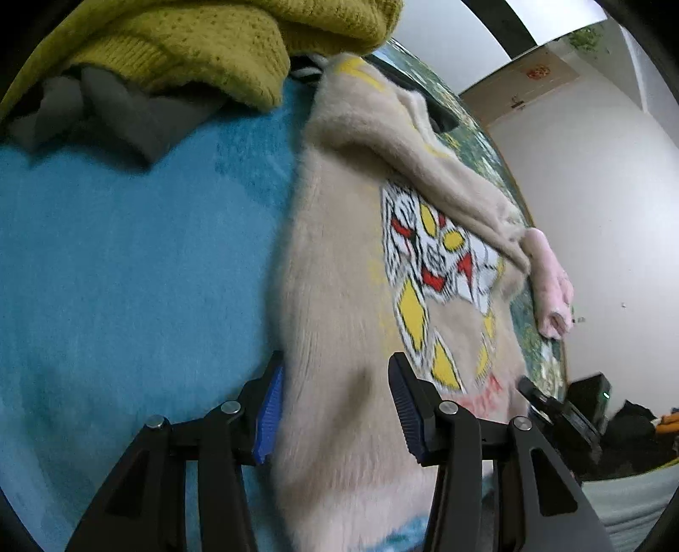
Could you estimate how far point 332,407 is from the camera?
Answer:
About 12.0 centimeters.
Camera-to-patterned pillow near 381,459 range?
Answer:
No patterned pillow visible.
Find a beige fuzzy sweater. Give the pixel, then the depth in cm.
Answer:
339,263, 15.1 centimeters
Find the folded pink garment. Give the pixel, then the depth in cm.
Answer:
552,288, 42.7 centimeters
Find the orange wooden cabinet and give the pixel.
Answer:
Not in view.
